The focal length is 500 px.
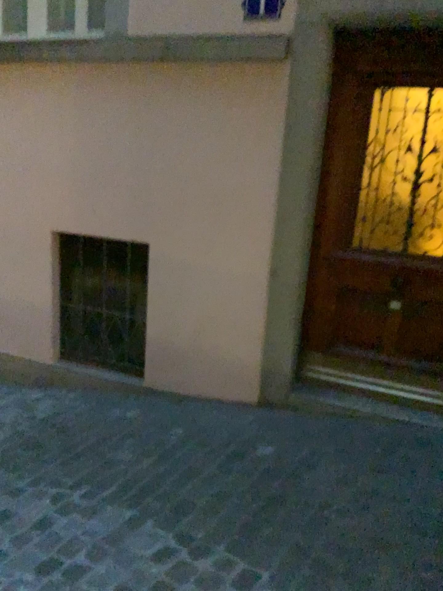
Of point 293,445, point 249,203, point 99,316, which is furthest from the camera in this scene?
point 99,316

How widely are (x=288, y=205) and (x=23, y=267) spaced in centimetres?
199

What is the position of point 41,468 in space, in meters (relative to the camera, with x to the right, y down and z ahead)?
(-0.86, 0.86, 2.38)

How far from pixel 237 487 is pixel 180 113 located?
6.69 feet

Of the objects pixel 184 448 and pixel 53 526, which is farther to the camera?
pixel 184 448

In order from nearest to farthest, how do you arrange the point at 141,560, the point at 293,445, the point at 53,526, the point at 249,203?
the point at 141,560, the point at 53,526, the point at 293,445, the point at 249,203

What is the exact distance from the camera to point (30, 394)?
3350mm

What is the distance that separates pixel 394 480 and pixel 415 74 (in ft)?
6.61

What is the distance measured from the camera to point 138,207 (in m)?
3.09

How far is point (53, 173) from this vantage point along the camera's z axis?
3.28m

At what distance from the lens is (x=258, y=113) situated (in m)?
2.72

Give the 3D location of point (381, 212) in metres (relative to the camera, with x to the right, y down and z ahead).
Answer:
(0.91, -0.44, 2.82)

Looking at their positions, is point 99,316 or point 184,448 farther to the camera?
point 99,316

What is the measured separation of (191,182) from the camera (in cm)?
293

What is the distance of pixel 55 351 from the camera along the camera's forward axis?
3611 mm

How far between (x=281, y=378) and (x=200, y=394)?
1.80 ft

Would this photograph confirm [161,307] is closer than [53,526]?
No

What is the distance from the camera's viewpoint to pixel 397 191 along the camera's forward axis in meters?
2.77

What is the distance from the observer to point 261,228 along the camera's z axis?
2.84 m

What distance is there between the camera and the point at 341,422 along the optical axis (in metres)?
2.71

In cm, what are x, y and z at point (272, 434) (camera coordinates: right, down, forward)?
(27, 77, 263)

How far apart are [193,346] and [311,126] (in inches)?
58.0

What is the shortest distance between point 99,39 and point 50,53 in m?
0.35
